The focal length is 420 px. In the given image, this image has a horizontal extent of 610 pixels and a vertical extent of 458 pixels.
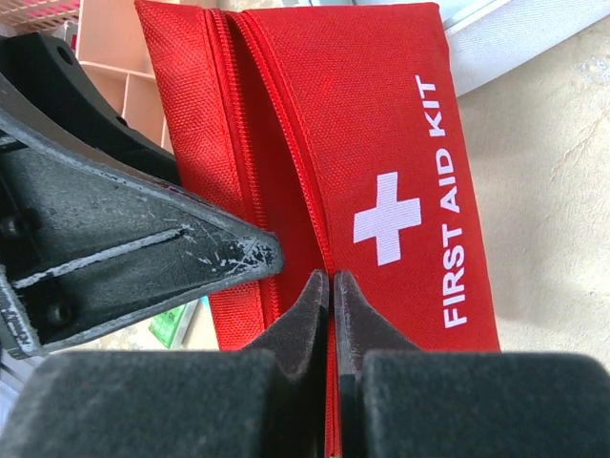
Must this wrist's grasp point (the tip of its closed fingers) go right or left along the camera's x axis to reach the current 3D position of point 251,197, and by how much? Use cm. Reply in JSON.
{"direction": "left", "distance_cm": 2.8}

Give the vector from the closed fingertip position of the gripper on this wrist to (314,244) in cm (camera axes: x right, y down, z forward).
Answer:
(-0.6, -1.2, 0.5)

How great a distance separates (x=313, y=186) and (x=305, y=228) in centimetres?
1.9

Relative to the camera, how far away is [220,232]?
0.137 m

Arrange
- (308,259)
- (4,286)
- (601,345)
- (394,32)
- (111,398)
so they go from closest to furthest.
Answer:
(111,398)
(4,286)
(308,259)
(394,32)
(601,345)

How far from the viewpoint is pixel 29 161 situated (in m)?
0.126

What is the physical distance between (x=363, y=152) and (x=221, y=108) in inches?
2.07

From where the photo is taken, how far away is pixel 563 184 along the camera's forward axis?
0.786 feet

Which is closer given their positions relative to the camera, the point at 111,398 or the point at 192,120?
the point at 111,398

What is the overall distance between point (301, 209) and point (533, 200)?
17.3 cm

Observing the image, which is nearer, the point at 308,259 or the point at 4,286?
the point at 4,286

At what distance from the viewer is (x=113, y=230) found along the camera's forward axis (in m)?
0.134

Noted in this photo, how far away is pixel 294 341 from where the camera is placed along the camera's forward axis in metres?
0.084

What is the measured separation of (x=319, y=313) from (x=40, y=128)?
93 millimetres

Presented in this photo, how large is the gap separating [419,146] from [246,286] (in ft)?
0.292

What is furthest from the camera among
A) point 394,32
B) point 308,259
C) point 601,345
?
point 601,345

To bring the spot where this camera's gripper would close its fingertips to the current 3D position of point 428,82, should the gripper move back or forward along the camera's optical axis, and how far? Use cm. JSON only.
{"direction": "forward", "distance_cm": 2.6}

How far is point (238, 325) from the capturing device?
14.6cm

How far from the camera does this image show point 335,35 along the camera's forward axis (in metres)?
0.158

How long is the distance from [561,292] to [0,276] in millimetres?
270

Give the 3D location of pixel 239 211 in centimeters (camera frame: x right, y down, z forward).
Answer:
(-2.2, -0.6, 14.3)

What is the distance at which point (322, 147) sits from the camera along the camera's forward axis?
0.477 feet

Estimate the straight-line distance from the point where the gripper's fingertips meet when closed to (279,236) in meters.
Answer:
0.024

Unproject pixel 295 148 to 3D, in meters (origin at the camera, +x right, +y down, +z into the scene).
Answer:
(-0.003, -0.027, 0.140)

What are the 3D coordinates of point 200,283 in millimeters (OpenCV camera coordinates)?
(-35, 18, 141)

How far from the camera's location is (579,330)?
0.764 ft

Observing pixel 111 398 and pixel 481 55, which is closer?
pixel 111 398
